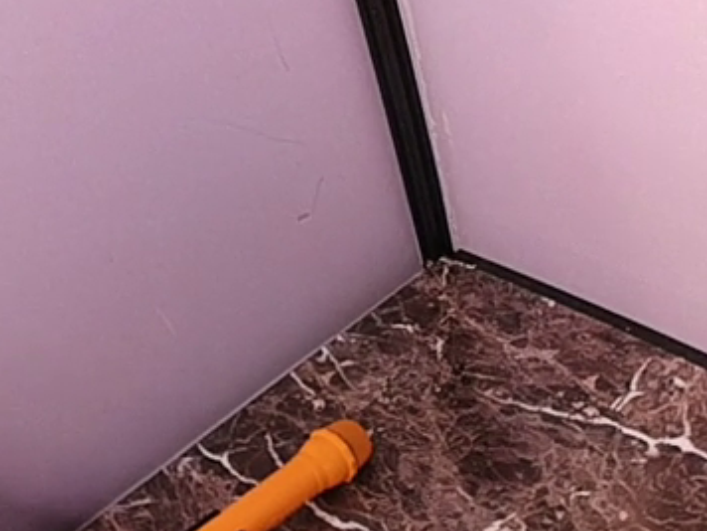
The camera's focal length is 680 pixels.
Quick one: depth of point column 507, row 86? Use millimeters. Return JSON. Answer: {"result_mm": 614}
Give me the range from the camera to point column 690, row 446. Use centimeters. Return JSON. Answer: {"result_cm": 48.3}
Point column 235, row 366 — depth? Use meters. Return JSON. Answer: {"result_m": 0.704}
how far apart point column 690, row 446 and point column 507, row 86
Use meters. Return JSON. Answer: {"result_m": 0.357}
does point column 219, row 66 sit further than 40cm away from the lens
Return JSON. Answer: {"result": true}
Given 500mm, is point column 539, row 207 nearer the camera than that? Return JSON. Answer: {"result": false}
